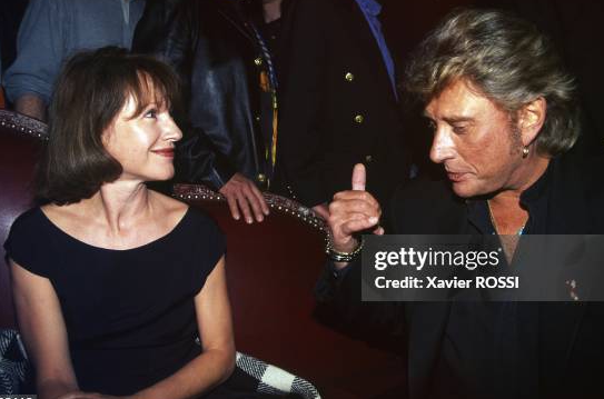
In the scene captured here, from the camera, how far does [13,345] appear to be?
5.72ft

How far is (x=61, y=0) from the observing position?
2.33 metres

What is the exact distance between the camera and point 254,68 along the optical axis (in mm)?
2501

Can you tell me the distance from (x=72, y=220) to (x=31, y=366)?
44 cm

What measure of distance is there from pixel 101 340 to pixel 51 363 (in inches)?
6.8

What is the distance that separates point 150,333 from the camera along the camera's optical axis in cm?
183

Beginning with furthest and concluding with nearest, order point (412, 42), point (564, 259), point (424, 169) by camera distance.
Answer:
point (412, 42) > point (424, 169) > point (564, 259)

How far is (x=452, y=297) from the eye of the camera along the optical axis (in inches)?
74.0

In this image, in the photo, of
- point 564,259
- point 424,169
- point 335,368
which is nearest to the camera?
point 564,259

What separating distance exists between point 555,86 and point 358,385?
1202 millimetres

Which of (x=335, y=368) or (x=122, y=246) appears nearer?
(x=122, y=246)

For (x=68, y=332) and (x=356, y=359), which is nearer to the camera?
(x=68, y=332)

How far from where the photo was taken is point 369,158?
2532 millimetres

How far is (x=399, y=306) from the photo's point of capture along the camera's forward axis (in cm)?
201

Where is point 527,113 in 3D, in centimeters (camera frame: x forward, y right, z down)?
(174, 66, -25)

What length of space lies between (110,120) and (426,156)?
1.49 m

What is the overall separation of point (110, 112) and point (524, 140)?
4.04ft

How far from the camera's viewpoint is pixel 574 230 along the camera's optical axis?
1709mm

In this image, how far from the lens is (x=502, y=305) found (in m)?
1.78

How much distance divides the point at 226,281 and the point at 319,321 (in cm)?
39

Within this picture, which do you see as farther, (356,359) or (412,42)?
(412,42)

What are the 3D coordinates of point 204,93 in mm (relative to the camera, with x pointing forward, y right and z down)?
(2393, -396, -427)

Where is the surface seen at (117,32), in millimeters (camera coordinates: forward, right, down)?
(2467, -771, -696)
